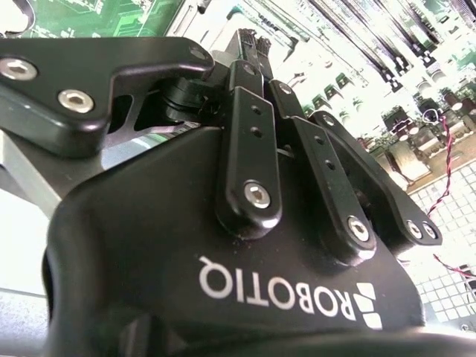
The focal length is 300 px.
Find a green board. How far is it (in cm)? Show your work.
Position in the image: (60, 18)
Edge pixels: (36, 18), (172, 18)
Span in the image = 172 - 36 = 136 px
Actual span ≈ 7.3 cm
Distance from the camera = focal length × actual span / span in the image = 300 × 7.3 / 136 = 16.1 cm
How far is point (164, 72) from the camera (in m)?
0.104
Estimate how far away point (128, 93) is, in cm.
9.7
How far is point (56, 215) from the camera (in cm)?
6.1
